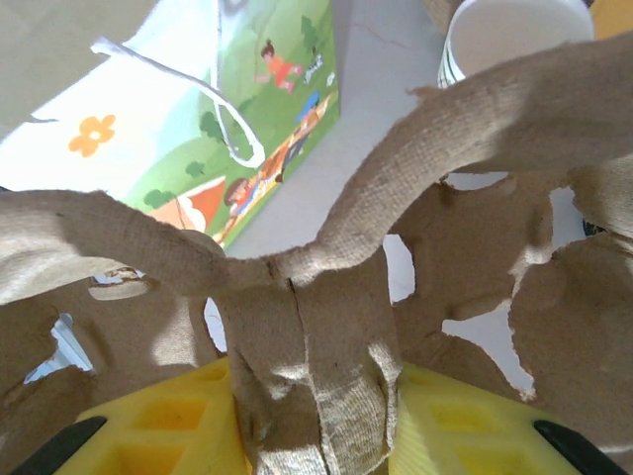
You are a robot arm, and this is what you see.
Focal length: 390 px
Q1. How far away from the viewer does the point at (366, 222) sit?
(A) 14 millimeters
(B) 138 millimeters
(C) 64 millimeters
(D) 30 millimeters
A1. (C)

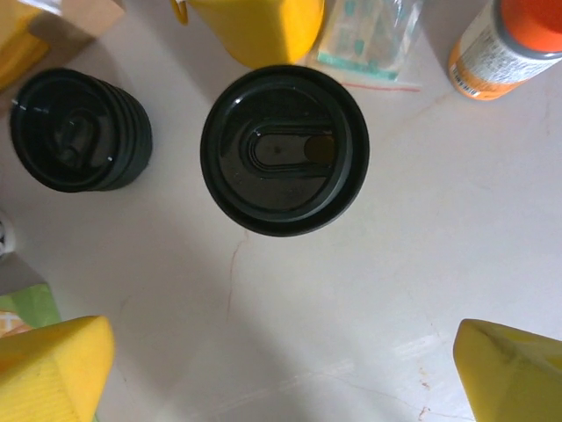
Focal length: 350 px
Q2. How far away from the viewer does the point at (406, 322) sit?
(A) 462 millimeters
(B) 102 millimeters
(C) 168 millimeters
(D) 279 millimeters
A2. (D)

